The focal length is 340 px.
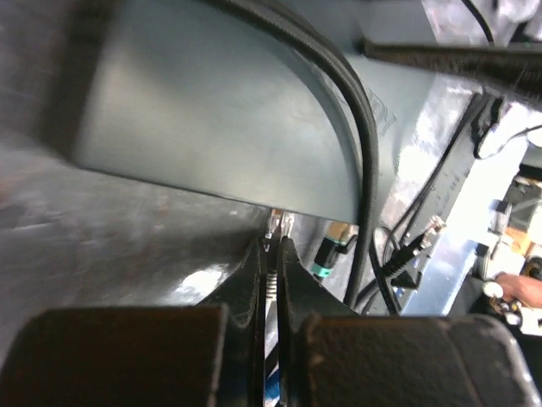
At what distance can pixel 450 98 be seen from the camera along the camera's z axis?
0.29m

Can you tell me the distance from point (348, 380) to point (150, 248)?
0.10m

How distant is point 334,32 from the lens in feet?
0.35

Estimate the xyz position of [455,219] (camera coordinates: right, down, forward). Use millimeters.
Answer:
(259, 22, 466)

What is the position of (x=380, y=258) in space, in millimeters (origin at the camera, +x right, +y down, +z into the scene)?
(95, 47, 290)

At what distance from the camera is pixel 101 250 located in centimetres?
10.1

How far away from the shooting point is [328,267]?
7.38 inches

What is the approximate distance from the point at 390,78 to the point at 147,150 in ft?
0.37

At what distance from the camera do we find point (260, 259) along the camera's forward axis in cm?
11.5

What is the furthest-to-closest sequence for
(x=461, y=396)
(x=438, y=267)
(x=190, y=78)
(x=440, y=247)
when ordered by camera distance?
(x=438, y=267) > (x=440, y=247) > (x=190, y=78) > (x=461, y=396)

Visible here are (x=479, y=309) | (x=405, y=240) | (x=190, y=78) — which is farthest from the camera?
(x=479, y=309)

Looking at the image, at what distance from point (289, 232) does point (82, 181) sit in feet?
0.33

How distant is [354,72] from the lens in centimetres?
11.2

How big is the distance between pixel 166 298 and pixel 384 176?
120mm

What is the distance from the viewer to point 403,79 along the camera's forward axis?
15.2cm

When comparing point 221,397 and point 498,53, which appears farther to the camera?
point 498,53

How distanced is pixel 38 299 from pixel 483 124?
1.421 feet

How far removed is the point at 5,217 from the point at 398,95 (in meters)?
0.15

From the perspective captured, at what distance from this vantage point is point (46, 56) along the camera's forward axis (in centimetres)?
7.6

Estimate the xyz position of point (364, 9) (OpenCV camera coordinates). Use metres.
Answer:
(0.032, -0.066, 0.114)

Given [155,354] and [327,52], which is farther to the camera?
[327,52]

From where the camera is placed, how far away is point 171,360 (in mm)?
31

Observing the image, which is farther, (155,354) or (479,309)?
(479,309)
